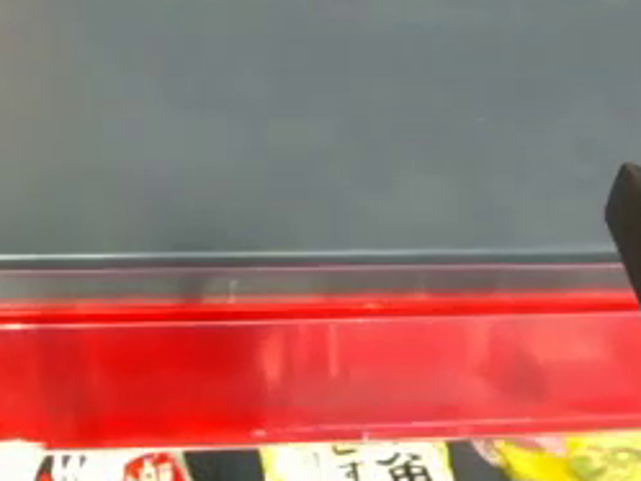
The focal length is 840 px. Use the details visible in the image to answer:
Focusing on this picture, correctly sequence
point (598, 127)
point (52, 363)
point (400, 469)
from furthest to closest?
point (400, 469)
point (598, 127)
point (52, 363)

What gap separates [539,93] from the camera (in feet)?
0.73

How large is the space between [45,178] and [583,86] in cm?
13.8

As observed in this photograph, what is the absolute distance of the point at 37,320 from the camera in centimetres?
17.2

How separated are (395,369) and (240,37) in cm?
9.6

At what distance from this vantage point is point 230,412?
7.42 inches

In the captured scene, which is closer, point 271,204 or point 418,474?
point 271,204

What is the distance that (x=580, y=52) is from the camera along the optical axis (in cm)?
23.6

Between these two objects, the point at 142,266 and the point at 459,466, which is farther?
the point at 459,466

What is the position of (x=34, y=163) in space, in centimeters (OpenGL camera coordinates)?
(-6.7, 1.8, -19.1)

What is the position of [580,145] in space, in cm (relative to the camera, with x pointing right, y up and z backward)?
(6.1, 2.3, -21.3)

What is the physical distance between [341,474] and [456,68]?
389 millimetres

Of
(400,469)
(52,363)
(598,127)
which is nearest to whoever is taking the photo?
(52,363)

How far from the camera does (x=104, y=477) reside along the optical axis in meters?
0.50

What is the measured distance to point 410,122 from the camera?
0.692 ft

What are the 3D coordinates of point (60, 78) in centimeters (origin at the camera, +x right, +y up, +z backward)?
(-6.6, 4.1, -20.8)

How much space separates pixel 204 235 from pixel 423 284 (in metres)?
0.05

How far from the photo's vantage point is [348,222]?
189 millimetres

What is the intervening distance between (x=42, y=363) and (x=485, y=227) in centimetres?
10.0

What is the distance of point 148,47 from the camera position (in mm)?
218

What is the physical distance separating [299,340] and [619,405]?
0.261ft

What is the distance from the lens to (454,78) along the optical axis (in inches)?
8.80

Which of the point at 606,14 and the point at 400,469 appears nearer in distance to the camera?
the point at 606,14
